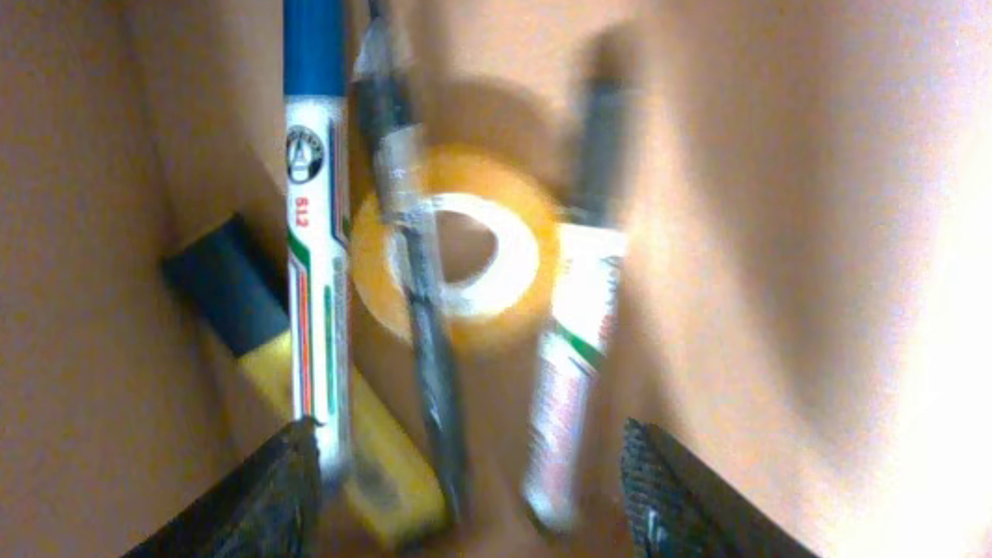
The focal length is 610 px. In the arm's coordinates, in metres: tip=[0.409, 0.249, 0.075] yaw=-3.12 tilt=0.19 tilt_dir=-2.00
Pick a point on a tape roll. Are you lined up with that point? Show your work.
Tape roll: at (496, 300)
Spot straight below the gripper: (455, 282)
Gap right in the image ≈ 0.012 m
Gap up in the image ≈ -0.004 m
Image right, in the arm's axes = (cos(yaw), sin(yaw)) = (cos(-3.12), sin(-3.12)) = (-1.000, -0.022)
Image up, in the arm's axes = (-sin(yaw), cos(yaw)) = (0.022, -1.000)
Move = gap right · image right + gap up · image up = 0.012 · (-1.000, -0.022) + (-0.004) · (0.022, -1.000) = (-0.012, 0.004) m
Goal = tip + move = (0.409, 0.249) + (-0.012, 0.004) = (0.397, 0.253) m
Distance to move = √((-0.012)² + 0.004²) = 0.013 m
Lined up (within 0.02 m)? 0.013 < 0.02, so yes
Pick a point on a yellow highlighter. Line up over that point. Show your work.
Yellow highlighter: at (218, 272)
Spot straight below the gripper: (455, 282)
Gap right in the image ≈ -0.061 m
Gap up in the image ≈ 0.007 m
Image right, in the arm's axes = (cos(yaw), sin(yaw)) = (cos(-3.12), sin(-3.12)) = (-1.000, -0.022)
Image up, in the arm's axes = (-sin(yaw), cos(yaw)) = (0.022, -1.000)
Move = gap right · image right + gap up · image up = -0.061 · (-1.000, -0.022) + 0.007 · (0.022, -1.000) = (0.061, -0.006) m
Goal = tip + move = (0.409, 0.249) + (0.061, -0.006) = (0.470, 0.243) m
Distance to move = √(0.061² + (-0.006)²) = 0.061 m
Already lined up (within 0.02 m)? 0.061 ≥ 0.02, so no
